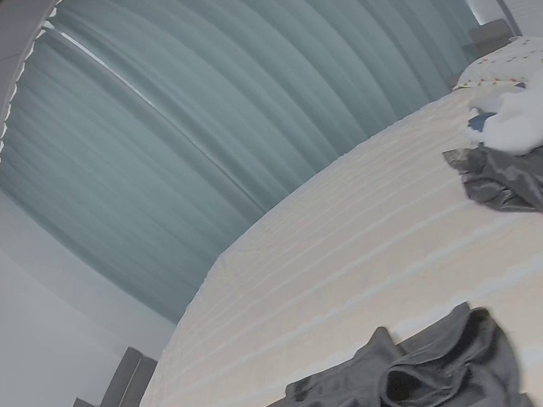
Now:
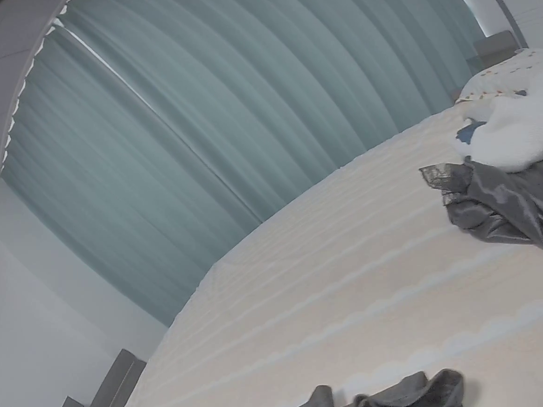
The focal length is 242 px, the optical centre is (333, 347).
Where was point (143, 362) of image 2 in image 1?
[151, 359]
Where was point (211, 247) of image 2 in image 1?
[215, 240]
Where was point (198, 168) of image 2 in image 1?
[200, 162]
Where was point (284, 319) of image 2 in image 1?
[321, 288]
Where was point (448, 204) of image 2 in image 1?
[466, 182]
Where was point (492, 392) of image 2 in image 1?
[520, 316]
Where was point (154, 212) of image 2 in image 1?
[156, 208]
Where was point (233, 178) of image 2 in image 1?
[235, 170]
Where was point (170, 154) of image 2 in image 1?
[171, 149]
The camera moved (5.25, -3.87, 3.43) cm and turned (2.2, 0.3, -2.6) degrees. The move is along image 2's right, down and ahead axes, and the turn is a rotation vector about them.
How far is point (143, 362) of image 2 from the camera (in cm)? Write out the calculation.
Match in image 1: (151, 359)
Lens distortion: too large to triangulate
Estimated depth ≈ 194.3 cm
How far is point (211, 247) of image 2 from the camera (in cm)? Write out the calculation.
Match in image 1: (215, 240)
Lens distortion: too large to triangulate
Estimated depth ≈ 159.1 cm
